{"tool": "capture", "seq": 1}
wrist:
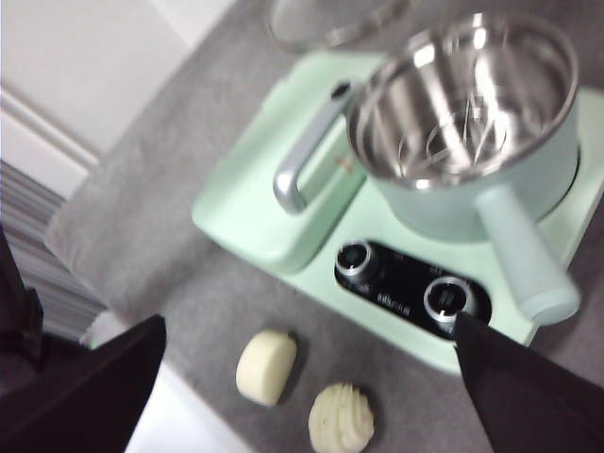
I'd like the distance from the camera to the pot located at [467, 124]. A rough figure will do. 323 mm
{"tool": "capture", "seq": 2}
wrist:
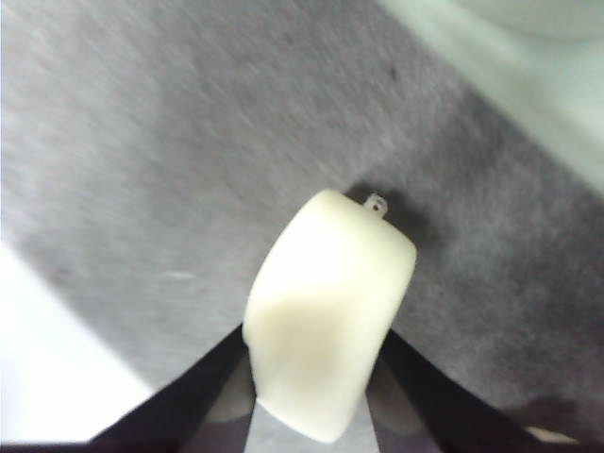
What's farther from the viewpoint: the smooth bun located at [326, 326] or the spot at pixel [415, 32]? the spot at pixel [415, 32]
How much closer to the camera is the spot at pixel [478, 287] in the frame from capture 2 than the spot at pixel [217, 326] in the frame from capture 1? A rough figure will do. 344 mm
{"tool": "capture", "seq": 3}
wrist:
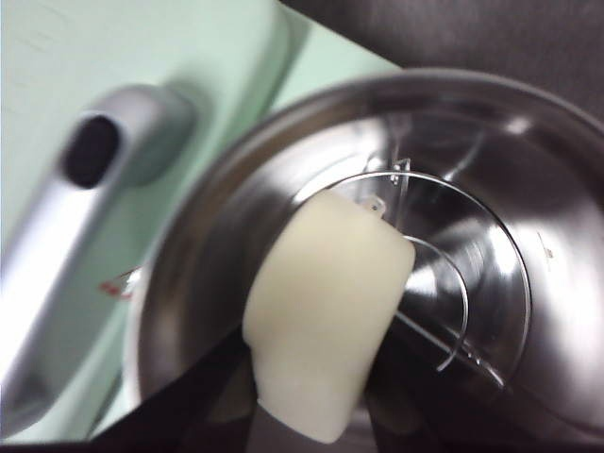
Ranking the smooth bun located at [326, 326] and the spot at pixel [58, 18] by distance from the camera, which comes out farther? the spot at pixel [58, 18]
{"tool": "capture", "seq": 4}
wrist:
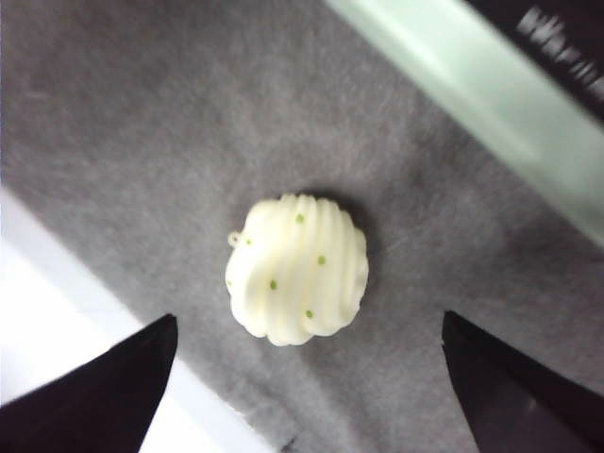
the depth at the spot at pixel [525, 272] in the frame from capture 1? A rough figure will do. 234 mm
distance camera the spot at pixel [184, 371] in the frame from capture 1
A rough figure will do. 470 mm
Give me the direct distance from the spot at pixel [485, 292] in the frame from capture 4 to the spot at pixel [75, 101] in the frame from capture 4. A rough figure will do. 186 mm
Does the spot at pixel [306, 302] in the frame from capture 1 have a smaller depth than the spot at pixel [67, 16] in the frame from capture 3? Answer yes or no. no
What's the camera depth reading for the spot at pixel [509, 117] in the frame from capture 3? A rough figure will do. 134 mm
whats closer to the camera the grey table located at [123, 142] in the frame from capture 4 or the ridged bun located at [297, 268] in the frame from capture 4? the ridged bun
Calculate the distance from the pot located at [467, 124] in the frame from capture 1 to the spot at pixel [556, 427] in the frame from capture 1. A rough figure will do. 279 mm
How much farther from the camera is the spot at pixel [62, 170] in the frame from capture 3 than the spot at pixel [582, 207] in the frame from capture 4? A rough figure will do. 21 mm
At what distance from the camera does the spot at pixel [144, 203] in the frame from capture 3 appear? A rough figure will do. 166 mm
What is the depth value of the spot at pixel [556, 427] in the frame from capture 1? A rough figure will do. 79 mm
